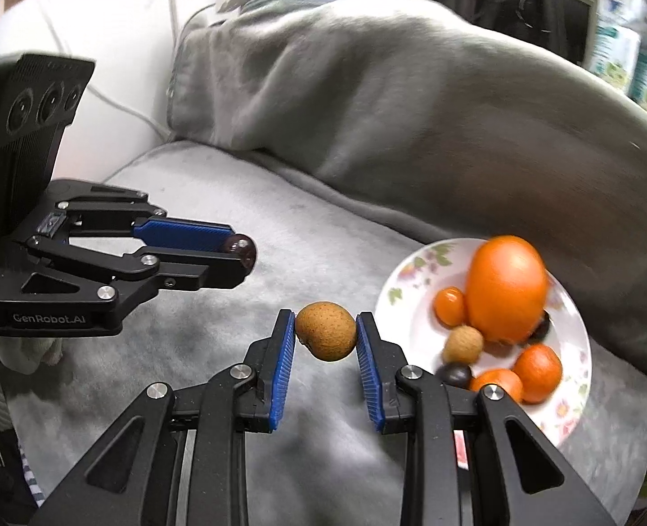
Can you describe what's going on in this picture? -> A black gripper with blue pads is holding a small round brown fruit above a grey, cloth-like surface. To the right is a plate with a flower pattern holding several orange and dark fruits along with a brown one. Another black robotic gripper reaches in from the left.
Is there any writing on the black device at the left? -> Yes, it has the word "GenRobot.AI" printed on it.
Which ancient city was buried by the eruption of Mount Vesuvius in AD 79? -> Pompeii was buried by that eruption, along with nearby towns such as Herculaneum.
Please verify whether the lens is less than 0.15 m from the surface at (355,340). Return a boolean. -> True
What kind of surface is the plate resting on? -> It's resting on a soft-looking grey fabric surface.
